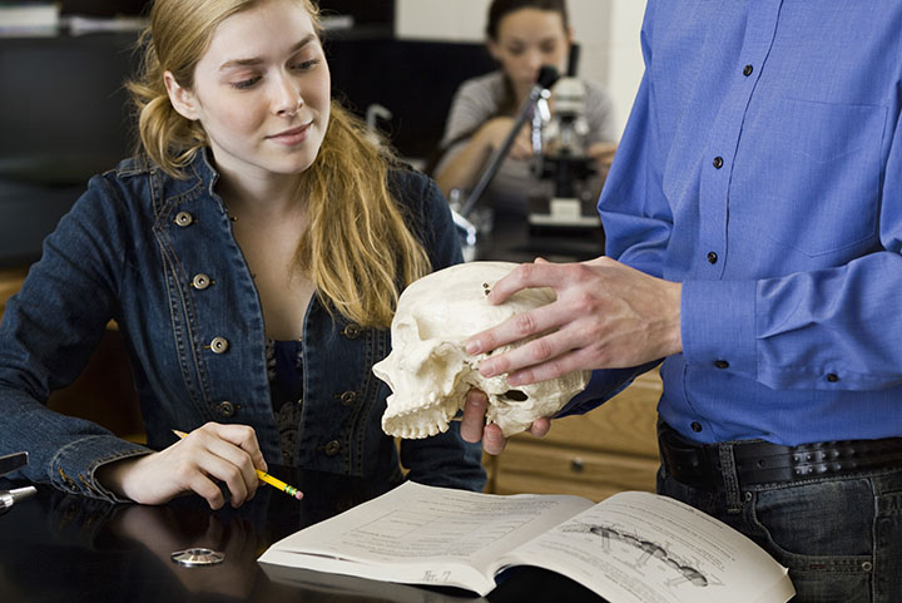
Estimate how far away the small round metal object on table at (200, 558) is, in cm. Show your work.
Endpoints: (170, 558), (224, 555)
True size ≈ 5.7 cm
Apparent size = √((224 - 170)² + (558 - 555)²) = 54 px
Focal length ≈ 1100 px
Depth = focal length × true size / apparent size = 1100 × 5.7 / 54 = 116.1 cm
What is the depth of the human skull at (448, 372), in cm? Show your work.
Endpoints: (373, 372), (588, 373)
True size ≈ 25.1 cm
Apparent size = √((588 - 373)² + (373 - 372)²) = 215 px
Depth = focal length × true size / apparent size = 1100 × 25.1 / 215 = 128.4 cm
